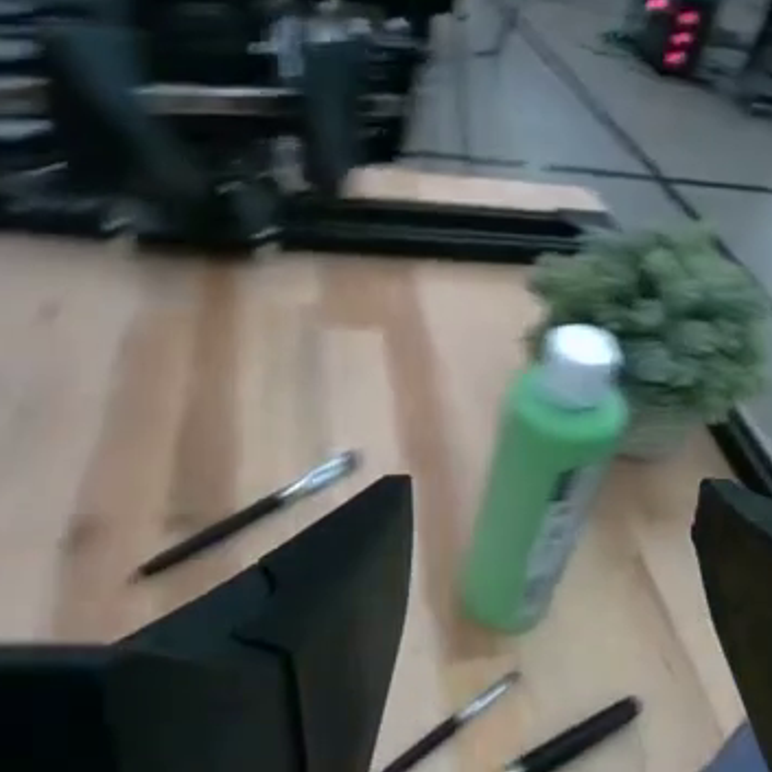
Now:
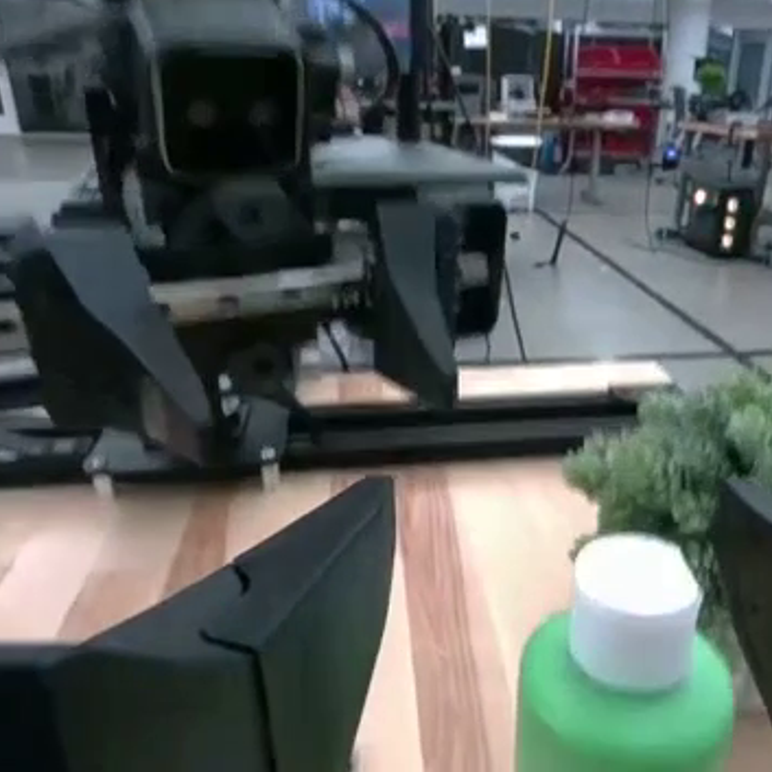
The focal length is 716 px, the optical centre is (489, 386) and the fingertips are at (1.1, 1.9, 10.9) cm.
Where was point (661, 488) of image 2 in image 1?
[591, 300]
